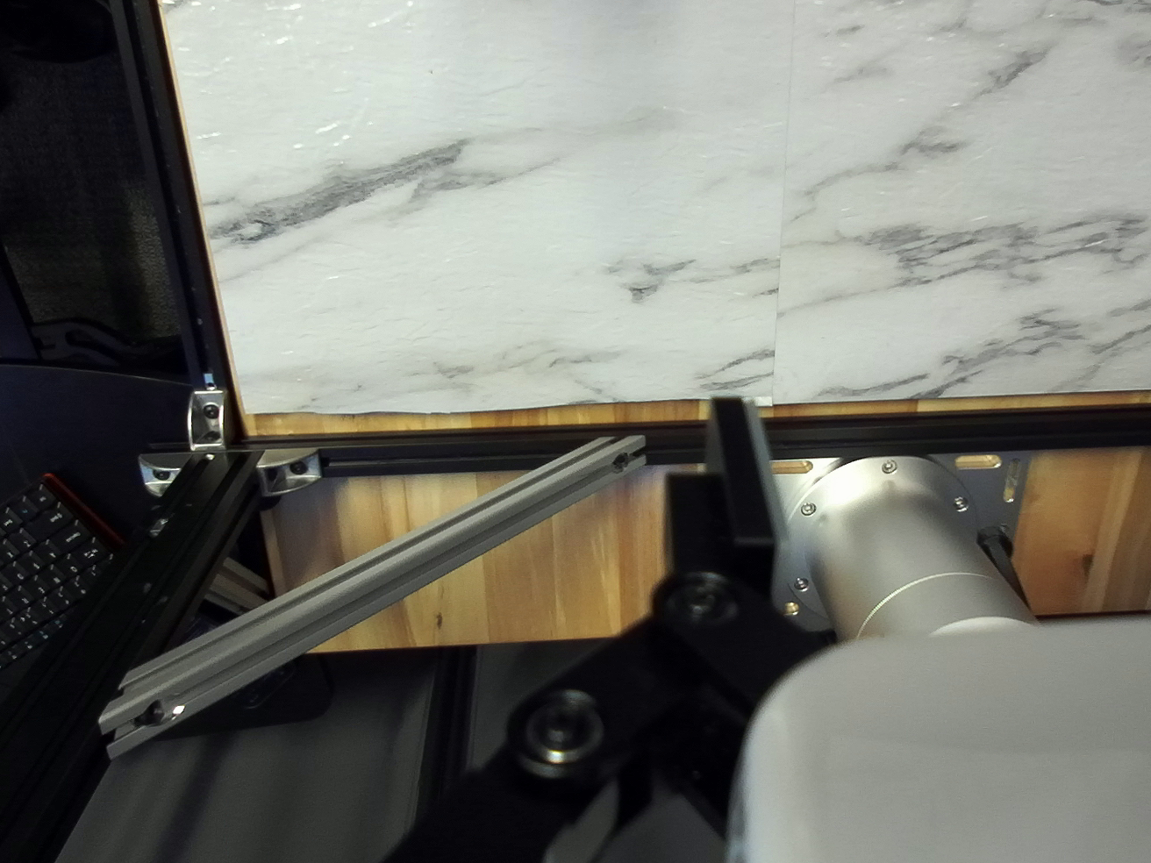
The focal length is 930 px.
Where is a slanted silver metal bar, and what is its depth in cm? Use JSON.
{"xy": [265, 638], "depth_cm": 38.2}
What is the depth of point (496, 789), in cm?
8.9
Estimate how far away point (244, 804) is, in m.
0.912
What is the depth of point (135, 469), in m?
0.741
